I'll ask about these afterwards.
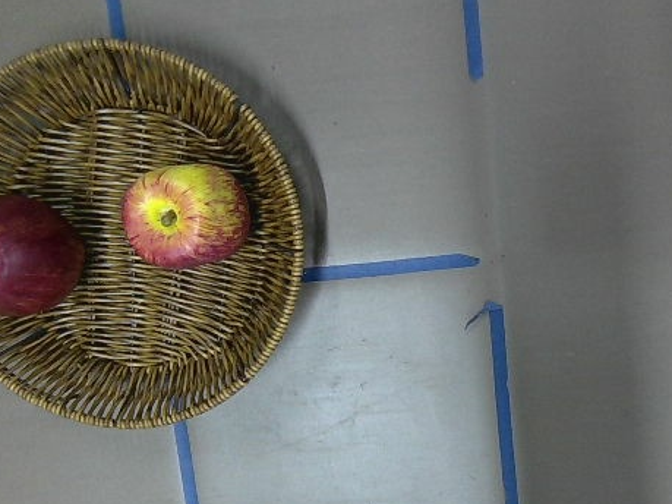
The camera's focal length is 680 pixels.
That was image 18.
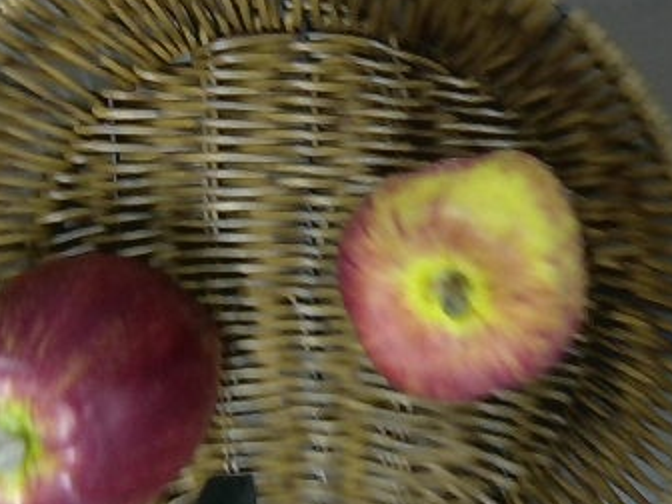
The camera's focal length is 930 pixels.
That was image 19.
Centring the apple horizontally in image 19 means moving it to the left.
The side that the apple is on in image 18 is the left.
